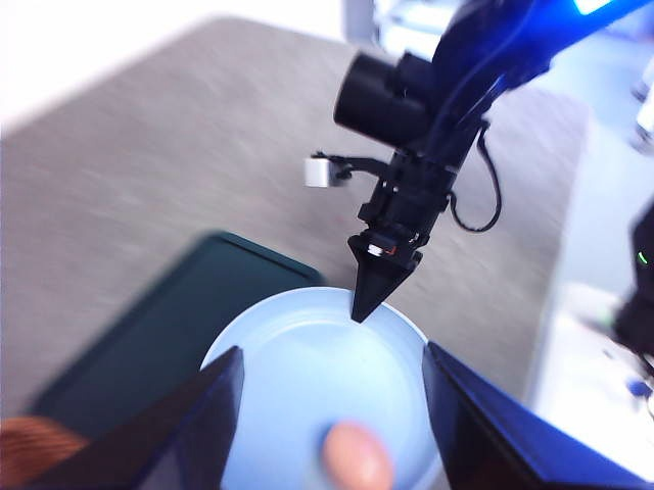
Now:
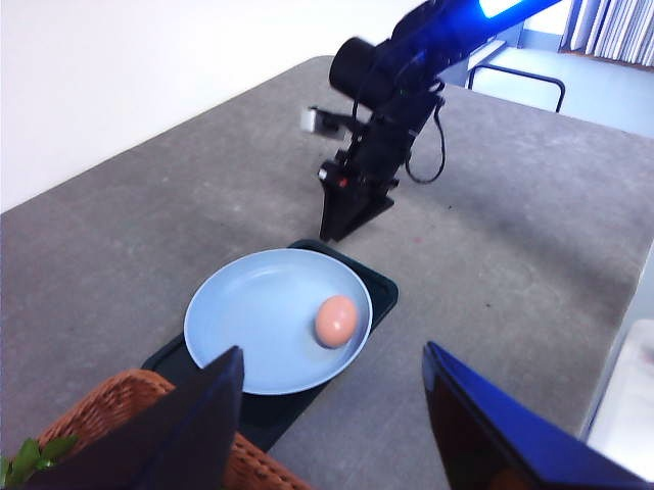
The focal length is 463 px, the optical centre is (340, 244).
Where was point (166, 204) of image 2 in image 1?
[47, 206]
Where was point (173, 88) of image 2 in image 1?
[45, 67]
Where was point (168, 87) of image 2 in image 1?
[38, 66]
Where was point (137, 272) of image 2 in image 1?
[17, 292]
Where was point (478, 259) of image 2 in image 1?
hidden
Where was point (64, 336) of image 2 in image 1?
out of view
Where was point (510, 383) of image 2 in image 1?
hidden
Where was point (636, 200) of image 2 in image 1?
[554, 160]
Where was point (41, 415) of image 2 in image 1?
out of view
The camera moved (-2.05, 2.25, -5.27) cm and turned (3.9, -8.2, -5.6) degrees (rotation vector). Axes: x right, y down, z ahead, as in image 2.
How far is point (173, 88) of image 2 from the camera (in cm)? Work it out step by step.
Same point in image 1: (45, 67)
Lens distortion: small
Corrected for the turn = (45, 67) rotated by (-3.9, 8.2, 5.6) degrees = (151, 91)
Disparity in x = 151 − 173 = -22 px
Pixels from centre = 151 − 340 = -189 px
Depth = (focal length × move right − pixels from centre × move ahead) ÷ disparity = (463 × (-2.05) − (-189) × (-5.27)) ÷ (-22) = (-949.15 − 996.03) ÷ (-22) = -1945.18 ÷ (-22) = 88.4 cm
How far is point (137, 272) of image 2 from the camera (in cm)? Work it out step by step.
Same point in image 1: (17, 292)
Lens distortion: small
Corrected for the turn = (17, 292) rotated by (-3.9, 8.2, 5.6) degrees = (101, 292)
Disparity in x = 101 − 137 = -36 px
Pixels from centre = 101 − 340 = -239 px
Depth = (focal length × move right − pixels from centre × move ahead) ÷ disparity = (463 × (-2.05) − (-239) × (-5.27)) ÷ (-36) = (-949.15 − 1259.53) ÷ (-36) = -2208.68 ÷ (-36) = 61.4 cm
